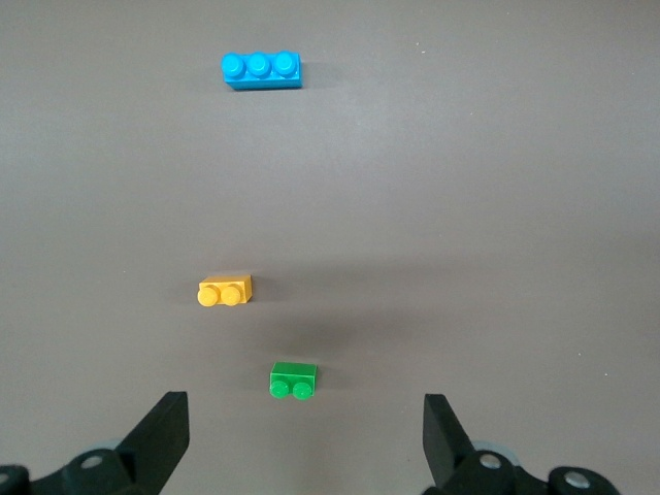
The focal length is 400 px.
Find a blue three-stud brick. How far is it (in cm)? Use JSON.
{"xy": [258, 71], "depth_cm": 48.5}
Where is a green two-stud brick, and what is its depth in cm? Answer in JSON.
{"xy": [294, 378], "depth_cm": 56.3}
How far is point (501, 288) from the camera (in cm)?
57.0
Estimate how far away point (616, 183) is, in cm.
54.1
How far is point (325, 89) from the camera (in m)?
0.528
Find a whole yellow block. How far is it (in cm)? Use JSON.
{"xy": [230, 291], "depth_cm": 52.6}
